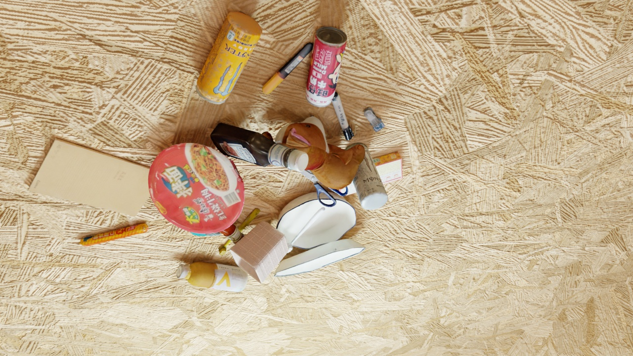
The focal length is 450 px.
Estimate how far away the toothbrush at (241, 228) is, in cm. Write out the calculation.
Edge pixels: (257, 208), (219, 253)
Real span across the view: about 14.8 cm
Span in pixels = sqrt((257 - 219)^2 + (253 - 208)^2) = 59 px
Distance = focal length * real span / span in pixels = 450 * 14.8 / 59 = 112.9 cm
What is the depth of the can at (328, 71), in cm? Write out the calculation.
Edge pixels: (333, 27), (318, 107)
Real span across the view: about 14.2 cm
Span in pixels = sqrt((333 - 318)^2 + (107 - 27)^2) = 81 px
Distance = focal length * real span / span in pixels = 450 * 14.2 / 81 = 78.9 cm
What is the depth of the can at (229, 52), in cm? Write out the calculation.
Edge pixels: (248, 15), (206, 100)
Real span across the view: about 15.2 cm
Span in pixels = sqrt((248 - 206)^2 + (100 - 15)^2) = 95 px
Distance = focal length * real span / span in pixels = 450 * 15.2 / 95 = 72.0 cm
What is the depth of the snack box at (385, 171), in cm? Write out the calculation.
Edge pixels: (341, 191), (402, 172)
Real span across the view: about 14.8 cm
Span in pixels = sqrt((402 - 341)^2 + (191 - 172)^2) = 64 px
Distance = focal length * real span / span in pixels = 450 * 14.8 / 64 = 104.1 cm
